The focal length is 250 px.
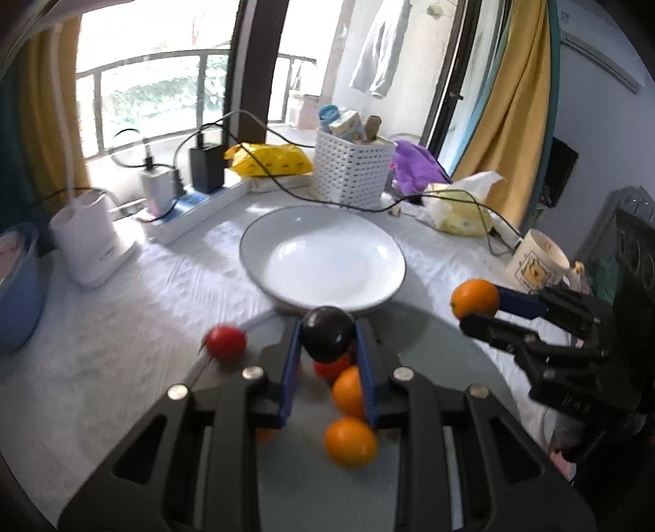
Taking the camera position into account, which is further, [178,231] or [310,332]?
[178,231]

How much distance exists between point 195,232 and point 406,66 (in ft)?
5.892

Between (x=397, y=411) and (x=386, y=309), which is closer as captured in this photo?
(x=397, y=411)

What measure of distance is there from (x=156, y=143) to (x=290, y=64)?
4.082ft

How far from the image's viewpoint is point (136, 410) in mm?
127

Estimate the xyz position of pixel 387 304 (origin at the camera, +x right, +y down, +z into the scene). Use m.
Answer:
(0.066, 0.043, 0.257)

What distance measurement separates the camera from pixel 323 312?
0.378ft

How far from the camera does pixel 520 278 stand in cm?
30.6

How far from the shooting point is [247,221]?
328 millimetres

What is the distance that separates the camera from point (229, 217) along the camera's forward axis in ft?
1.080

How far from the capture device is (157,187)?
0.242 meters

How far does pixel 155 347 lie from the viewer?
173 mm

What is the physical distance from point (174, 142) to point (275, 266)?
1.629m

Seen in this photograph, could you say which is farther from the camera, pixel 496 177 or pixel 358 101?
pixel 358 101

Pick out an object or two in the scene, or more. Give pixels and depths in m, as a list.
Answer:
- white plate (262, 233): 0.282 m
- dark plum (326, 335): 0.107 m

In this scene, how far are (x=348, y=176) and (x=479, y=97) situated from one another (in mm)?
1422

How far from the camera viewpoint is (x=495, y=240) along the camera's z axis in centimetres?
41.2

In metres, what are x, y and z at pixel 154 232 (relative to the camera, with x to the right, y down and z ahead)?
(-0.215, -0.040, 0.262)
